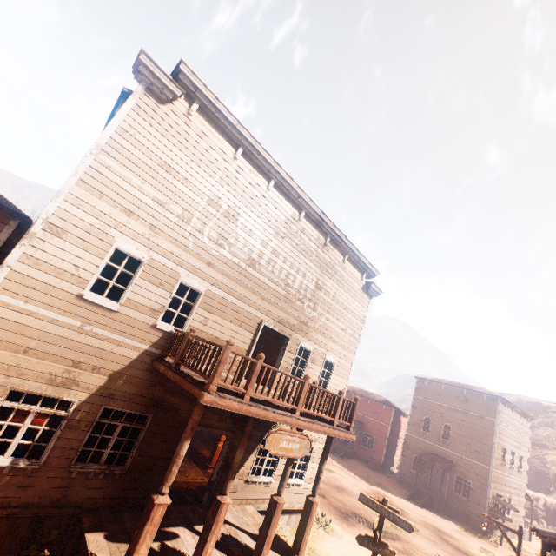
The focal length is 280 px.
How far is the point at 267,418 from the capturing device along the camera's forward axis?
6688 millimetres

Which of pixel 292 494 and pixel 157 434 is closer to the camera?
pixel 157 434

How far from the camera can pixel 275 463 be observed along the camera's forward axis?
1131 cm

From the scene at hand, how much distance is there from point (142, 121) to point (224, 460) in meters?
11.0

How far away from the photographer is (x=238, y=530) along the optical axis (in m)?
8.61

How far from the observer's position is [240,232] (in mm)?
10039

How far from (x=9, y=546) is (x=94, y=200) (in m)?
8.13

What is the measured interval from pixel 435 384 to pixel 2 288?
3585 centimetres

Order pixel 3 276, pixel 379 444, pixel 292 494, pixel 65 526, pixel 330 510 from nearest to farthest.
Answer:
1. pixel 3 276
2. pixel 65 526
3. pixel 292 494
4. pixel 330 510
5. pixel 379 444

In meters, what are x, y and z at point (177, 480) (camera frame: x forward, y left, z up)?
(10.05, 3.63, -7.33)

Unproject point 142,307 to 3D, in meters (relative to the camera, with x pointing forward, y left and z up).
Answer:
(7.89, 3.83, -0.83)

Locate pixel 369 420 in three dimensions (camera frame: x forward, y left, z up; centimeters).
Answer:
(3331, -1098, -1712)

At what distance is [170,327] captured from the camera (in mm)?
8305

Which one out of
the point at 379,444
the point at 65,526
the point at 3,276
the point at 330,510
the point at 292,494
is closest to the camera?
the point at 3,276

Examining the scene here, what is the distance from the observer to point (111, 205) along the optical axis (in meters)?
7.36

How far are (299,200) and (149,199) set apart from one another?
6020 mm

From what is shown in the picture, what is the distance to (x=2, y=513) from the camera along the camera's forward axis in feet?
19.6

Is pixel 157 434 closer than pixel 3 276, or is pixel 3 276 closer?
pixel 3 276

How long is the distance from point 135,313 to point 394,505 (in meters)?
24.9

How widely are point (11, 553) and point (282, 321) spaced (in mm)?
9198

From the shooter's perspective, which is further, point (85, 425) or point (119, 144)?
point (119, 144)

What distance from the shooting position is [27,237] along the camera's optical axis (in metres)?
6.25

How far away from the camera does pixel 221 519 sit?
254 inches
